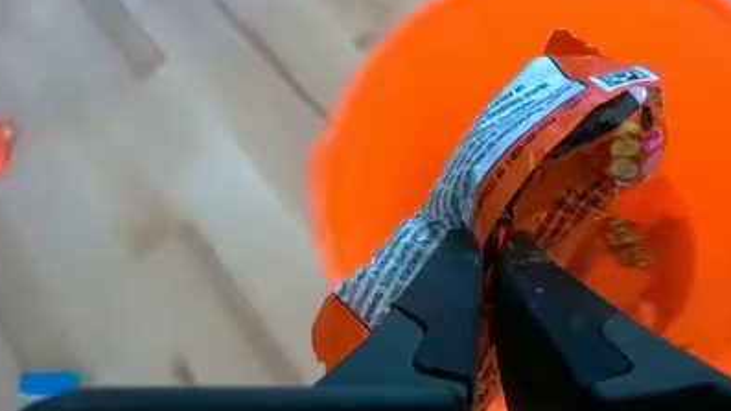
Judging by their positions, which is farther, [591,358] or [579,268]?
[579,268]

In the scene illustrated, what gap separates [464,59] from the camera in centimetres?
21.0

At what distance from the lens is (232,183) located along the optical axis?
0.339 meters

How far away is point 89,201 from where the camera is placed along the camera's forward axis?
36.9 cm

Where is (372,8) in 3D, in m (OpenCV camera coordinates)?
(0.005, -0.113, 0.339)

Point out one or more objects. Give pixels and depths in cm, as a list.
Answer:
- orange-wrapped candy (564, 139): 9.6 cm
- orange wrapper (472, 205): 9.9 cm

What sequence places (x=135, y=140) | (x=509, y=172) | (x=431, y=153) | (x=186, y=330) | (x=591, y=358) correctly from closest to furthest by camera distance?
(x=591, y=358) → (x=509, y=172) → (x=431, y=153) → (x=186, y=330) → (x=135, y=140)

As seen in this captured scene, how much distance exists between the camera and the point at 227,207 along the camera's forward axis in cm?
33.6

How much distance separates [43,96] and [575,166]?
394mm

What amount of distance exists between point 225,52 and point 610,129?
30.5cm

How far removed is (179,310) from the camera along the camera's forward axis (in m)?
0.329

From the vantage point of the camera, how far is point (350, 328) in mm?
109

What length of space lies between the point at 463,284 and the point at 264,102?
0.283 meters

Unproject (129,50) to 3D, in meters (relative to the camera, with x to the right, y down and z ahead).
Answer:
(-0.148, -0.099, 0.392)

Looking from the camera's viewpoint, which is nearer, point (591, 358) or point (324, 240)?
point (591, 358)

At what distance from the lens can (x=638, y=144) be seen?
102mm

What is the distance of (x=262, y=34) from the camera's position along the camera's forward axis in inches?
14.19

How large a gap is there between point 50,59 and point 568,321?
0.428m
